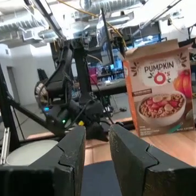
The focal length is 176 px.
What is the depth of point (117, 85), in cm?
123.7
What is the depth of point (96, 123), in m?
0.621
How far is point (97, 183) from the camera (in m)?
0.434
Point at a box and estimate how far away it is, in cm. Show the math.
Position in the image: (158, 92)
Edges: (158, 43), (171, 132)
Size in the image = sqrt((171 - 158)**2 + (132 - 43)**2) = 90 px
True size ~ 31.7 cm
Distance from the camera = focal length * true size / size in the image = 176 * 31.7 / 90 = 62.0 cm
